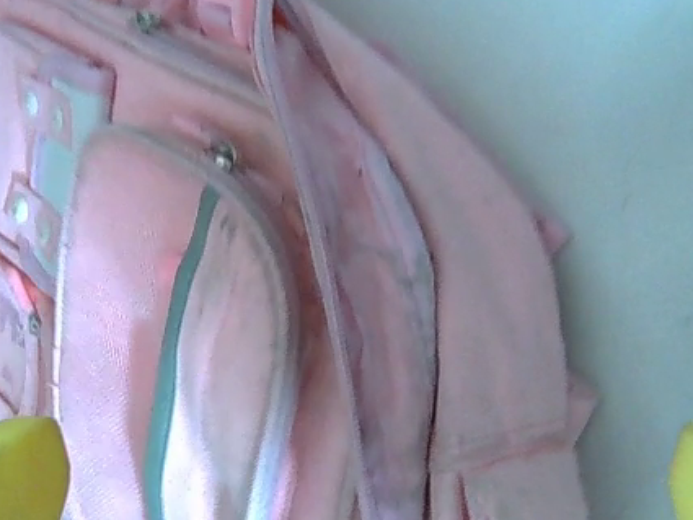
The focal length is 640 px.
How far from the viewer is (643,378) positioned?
20.0 cm

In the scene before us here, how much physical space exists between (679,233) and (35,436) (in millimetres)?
178

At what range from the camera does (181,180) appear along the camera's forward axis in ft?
0.75

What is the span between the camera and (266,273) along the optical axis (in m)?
0.21

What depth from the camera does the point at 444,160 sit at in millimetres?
206

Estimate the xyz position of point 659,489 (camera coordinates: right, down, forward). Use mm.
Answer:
(96, 70, 197)

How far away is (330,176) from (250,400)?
0.08m

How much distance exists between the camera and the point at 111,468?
294 millimetres

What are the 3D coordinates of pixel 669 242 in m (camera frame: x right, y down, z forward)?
(0.098, -0.005, 0.192)

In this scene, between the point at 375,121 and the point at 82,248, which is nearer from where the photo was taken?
the point at 375,121

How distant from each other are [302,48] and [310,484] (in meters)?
0.15

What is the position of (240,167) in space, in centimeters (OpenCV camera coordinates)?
(-3.8, -3.4, 23.2)

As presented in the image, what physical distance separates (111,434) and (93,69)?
161mm

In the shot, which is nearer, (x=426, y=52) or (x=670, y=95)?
(x=670, y=95)

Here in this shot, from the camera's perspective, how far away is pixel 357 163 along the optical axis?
203 millimetres

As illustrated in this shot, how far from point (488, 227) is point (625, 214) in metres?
0.04

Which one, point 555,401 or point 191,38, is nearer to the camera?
point 555,401

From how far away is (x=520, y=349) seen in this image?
0.19 meters

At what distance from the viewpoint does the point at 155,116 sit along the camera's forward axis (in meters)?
0.26

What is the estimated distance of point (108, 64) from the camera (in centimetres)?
27.8

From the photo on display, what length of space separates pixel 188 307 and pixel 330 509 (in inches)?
3.35
